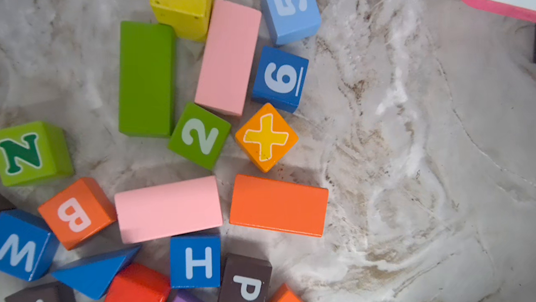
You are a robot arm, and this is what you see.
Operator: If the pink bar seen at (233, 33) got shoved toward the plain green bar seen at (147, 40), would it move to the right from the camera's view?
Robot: No
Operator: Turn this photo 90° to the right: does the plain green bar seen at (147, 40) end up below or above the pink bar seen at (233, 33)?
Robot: Above
